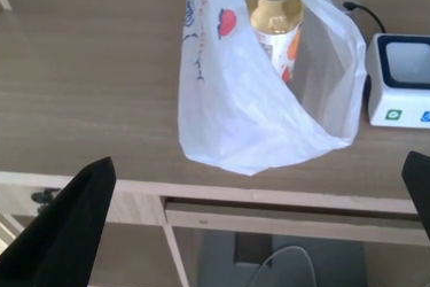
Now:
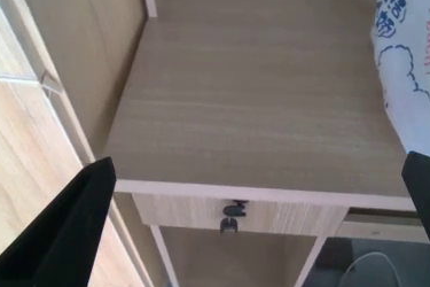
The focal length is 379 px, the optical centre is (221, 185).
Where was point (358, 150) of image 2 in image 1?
[159, 138]
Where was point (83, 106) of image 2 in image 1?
out of view
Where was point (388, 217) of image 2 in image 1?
[209, 206]
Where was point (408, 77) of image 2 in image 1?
[195, 65]
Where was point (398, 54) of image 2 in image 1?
[191, 43]
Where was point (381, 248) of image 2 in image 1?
[302, 243]
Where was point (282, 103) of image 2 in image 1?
[102, 93]
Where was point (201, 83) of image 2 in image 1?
[30, 74]
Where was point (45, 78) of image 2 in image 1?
out of view
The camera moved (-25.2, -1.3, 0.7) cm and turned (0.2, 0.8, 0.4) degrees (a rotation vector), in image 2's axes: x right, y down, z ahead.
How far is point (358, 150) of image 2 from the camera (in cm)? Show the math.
In image 1: (159, 138)
Lens distortion: small
Corrected for the turn = (159, 138) rotated by (-0.2, -0.8, -0.4) degrees = (153, 140)
Shift in x = 153 - 358 = -205 px
Pixels from centre = 153 - 221 = -68 px
Depth = (focal length · move right - pixels from centre · move ahead) / shift = (379 · (-25.2) - (-68) · 0.7) / (-205) = (-9550.8 - (-47.6)) / (-205) = -9503.2 / (-205) = 46.4 cm
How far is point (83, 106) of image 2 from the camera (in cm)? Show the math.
In image 1: out of view, so can't triangulate
Depth ≈ 44.7 cm
